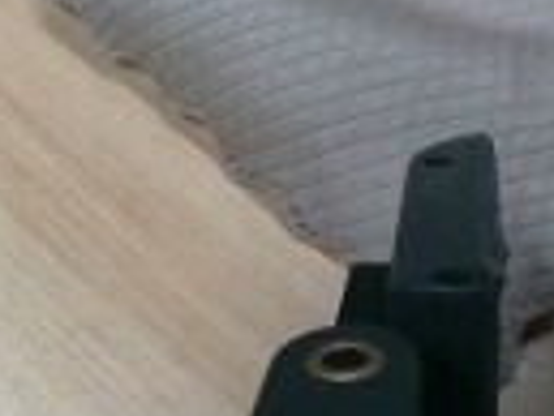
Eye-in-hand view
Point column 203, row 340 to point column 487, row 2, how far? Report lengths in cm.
Between point column 203, row 340 and point column 487, row 2, the distance is 6.4 centimetres.
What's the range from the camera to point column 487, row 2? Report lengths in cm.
Point column 487, row 2 is at a depth of 13.7 centimetres.
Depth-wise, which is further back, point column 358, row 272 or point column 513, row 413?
Between point column 358, row 272 and point column 513, row 413, the one lying at greater depth is point column 513, row 413.
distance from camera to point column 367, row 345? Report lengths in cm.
As far as I can tell, point column 367, row 345 is 7.1 centimetres from the camera.
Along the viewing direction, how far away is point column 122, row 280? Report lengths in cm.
Point column 122, row 280 is at a depth of 12.9 centimetres.
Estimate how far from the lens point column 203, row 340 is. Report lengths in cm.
Point column 203, row 340 has a depth from the camera of 12.3 centimetres.
